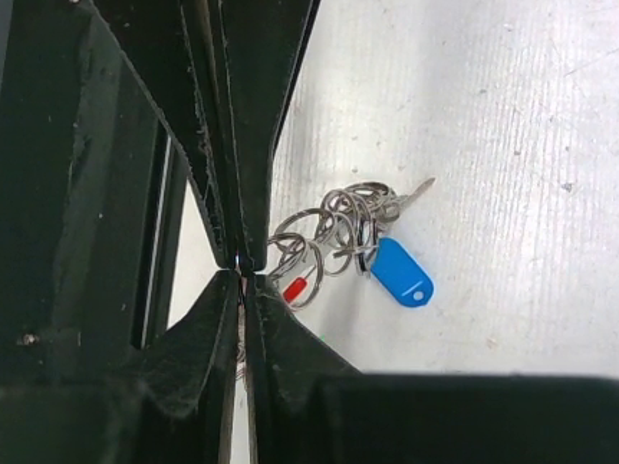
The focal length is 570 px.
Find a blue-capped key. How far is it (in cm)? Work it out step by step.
Position in the image: (401, 275)
Endpoints: (378, 252), (427, 300)
Size in pixels = sqrt((427 - 378)^2 + (300 - 252)^2) = 69 px
True size: about 3.8 cm
Distance from the camera = focal length * true size / size in pixels = 570 * 3.8 / 69 = 31.4 cm
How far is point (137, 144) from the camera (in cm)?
38.0
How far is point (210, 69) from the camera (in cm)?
10.8
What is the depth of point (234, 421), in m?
0.346
